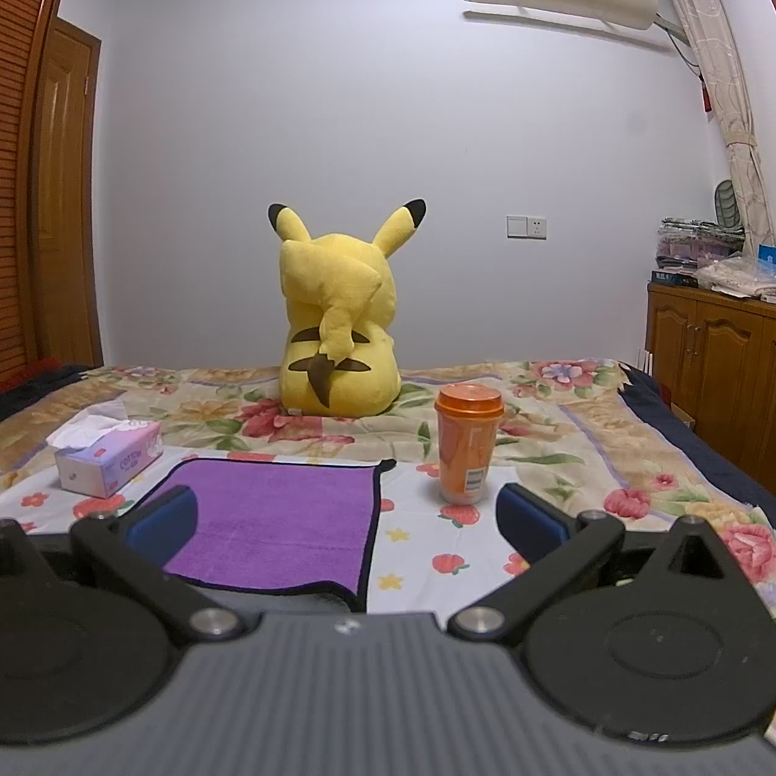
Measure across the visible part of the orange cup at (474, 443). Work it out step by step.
True size ~ 6.5 cm
Opposite edges: (438, 445), (494, 442)
Apparent size = sqrt((494 - 438)**2 + (445 - 442)**2) = 56 px
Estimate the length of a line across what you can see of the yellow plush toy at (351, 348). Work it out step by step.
True size ~ 35.5 cm
Opposite edges: (348, 235), (354, 416)
Apparent size = sqrt((354 - 348)**2 + (416 - 235)**2) = 181 px
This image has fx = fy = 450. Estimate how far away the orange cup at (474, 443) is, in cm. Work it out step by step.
Distance = focal length * true size / apparent size = 450 * 6.5 / 56 = 52.2 cm
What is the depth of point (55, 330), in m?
1.671
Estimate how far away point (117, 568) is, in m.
0.066
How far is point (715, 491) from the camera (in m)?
0.489
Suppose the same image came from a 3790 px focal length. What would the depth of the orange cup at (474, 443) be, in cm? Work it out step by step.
Distance = focal length * true size / apparent size = 3790 * 6.5 / 56 = 439.9 cm
